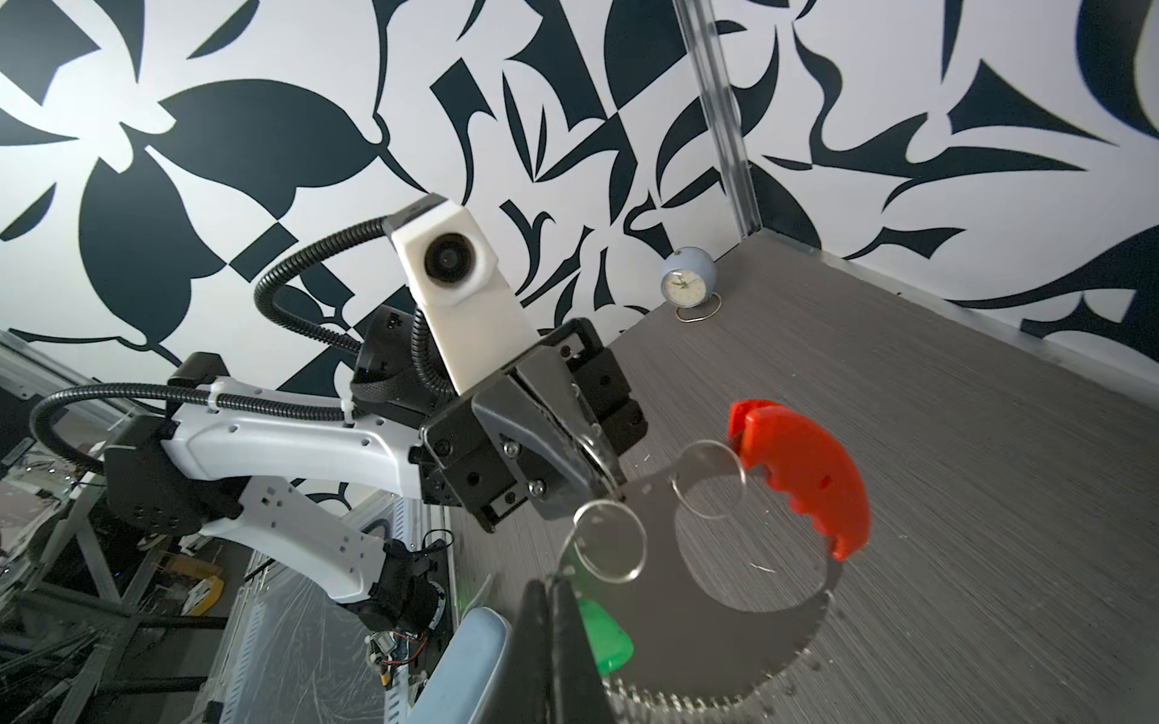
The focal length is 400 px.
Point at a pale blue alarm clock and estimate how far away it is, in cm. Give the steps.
Pixel: (690, 267)
Opposite edges: (661, 288), (716, 280)
Size in the image = sqrt((716 - 661)^2 + (288 - 280)^2) = 56 px
Physical size ≈ 8.4 cm
Depth = focal length * physical size / size in the image = 400 * 8.4 / 56 = 60.0 cm
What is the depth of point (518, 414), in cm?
16.1
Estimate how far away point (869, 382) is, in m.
0.468
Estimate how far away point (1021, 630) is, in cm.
30.2
